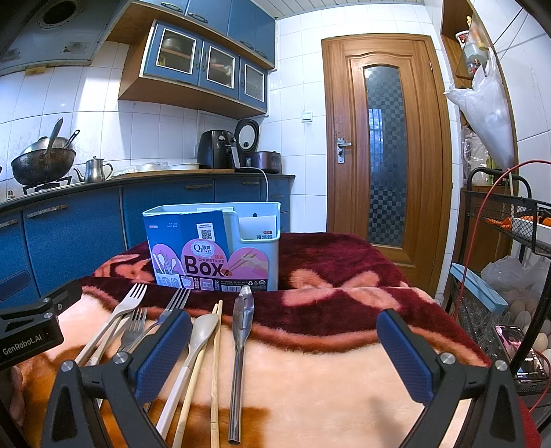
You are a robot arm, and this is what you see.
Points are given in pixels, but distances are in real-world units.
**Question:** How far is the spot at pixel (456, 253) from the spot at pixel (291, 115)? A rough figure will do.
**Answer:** Approx. 59 in

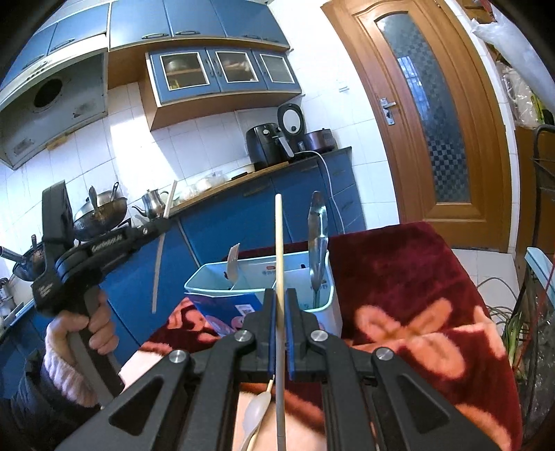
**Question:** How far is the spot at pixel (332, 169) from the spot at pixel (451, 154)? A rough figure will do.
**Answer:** Approx. 32 in

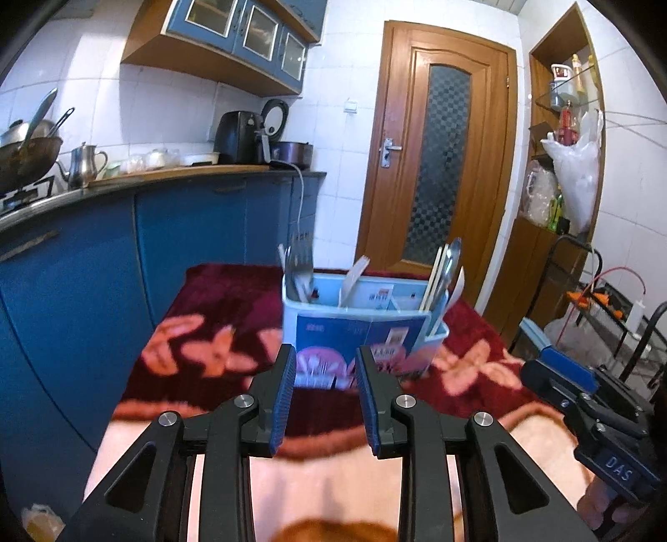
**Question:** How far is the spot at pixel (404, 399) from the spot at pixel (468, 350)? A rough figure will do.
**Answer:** Approx. 14 in

